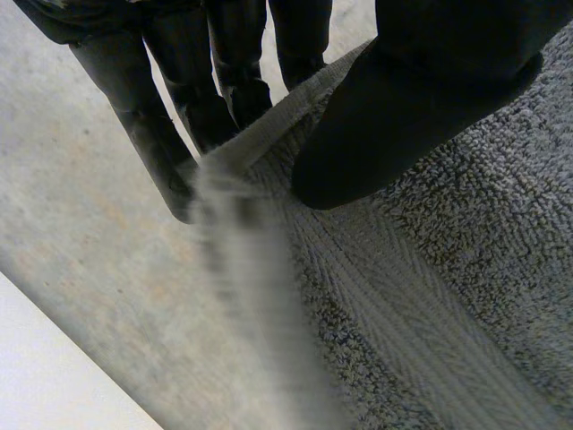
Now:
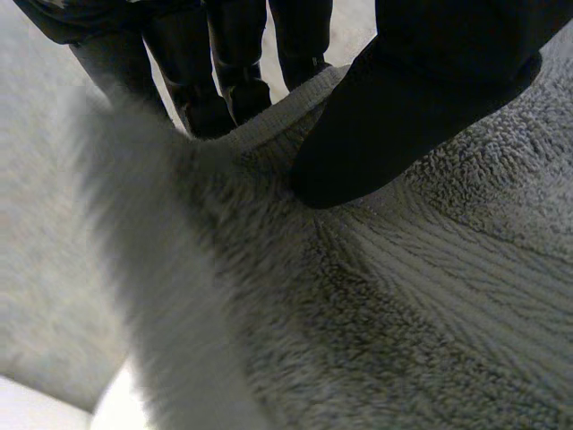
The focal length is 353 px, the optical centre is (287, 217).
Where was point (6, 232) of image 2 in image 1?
[216, 348]
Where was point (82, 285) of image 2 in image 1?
[258, 395]
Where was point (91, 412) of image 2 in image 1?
out of view
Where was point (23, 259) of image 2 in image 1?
[223, 369]
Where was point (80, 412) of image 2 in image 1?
out of view
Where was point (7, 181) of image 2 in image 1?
[223, 311]
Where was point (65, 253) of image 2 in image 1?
[250, 369]
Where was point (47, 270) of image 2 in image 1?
[236, 380]
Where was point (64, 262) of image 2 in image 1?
[248, 375]
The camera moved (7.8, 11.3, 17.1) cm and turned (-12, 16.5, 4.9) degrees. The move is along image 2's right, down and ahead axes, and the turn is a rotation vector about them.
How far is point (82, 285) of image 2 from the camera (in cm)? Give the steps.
Same point in image 1: (258, 395)
Lens distortion: small
With the camera's turn undone = (258, 395) rotated by (12, -16.5, -4.9) degrees = (169, 323)
Parallax in x = 169 - 82 = 87 px
Pixels from centre = 169 - 287 = -118 px
Depth = (focal length × move right - pixels from centre × move ahead) / parallax = (353 × 7.8 - (-118) × 17.1) / 87 = (2753.4 - (-2017.8)) / 87 = 4771.2 / 87 = 54.8 cm
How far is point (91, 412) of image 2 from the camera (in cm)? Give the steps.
Same point in image 1: out of view, so can't triangulate
Estimated depth ≈ 54.8 cm
